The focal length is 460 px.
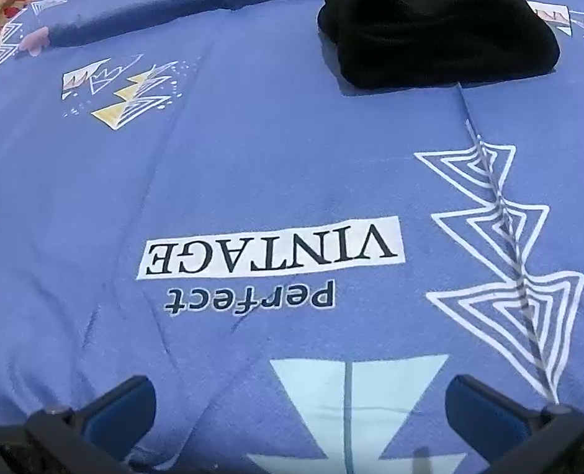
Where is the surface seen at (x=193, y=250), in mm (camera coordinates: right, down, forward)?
(-52, 7, 240)

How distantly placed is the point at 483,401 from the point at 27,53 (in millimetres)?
713

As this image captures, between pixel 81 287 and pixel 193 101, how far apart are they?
180 millimetres

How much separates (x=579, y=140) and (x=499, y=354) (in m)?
0.16

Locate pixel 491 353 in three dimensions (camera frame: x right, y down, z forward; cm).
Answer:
(8.0, 4.6, 16.9)

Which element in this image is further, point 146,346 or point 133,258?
point 133,258

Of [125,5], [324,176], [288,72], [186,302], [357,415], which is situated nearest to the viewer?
[357,415]

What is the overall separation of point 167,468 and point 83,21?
57.2 cm

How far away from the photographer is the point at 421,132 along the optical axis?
10.81 inches

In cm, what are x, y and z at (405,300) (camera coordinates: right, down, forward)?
(5.0, 2.8, 19.7)

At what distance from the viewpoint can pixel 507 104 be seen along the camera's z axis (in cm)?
28.0

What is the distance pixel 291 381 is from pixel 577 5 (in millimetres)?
477

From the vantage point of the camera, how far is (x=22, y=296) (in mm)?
238

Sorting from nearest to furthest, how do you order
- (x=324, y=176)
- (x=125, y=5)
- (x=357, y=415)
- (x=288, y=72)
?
(x=357, y=415)
(x=324, y=176)
(x=288, y=72)
(x=125, y=5)

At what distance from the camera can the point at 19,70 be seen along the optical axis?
1.740ft

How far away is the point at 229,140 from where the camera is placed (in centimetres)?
30.2

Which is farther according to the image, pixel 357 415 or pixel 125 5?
pixel 125 5

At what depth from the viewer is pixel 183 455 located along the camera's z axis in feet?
0.56

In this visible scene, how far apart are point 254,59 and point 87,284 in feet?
0.81

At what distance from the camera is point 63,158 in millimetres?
332

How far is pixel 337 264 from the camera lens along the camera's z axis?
0.712 feet

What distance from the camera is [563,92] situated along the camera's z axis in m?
0.28
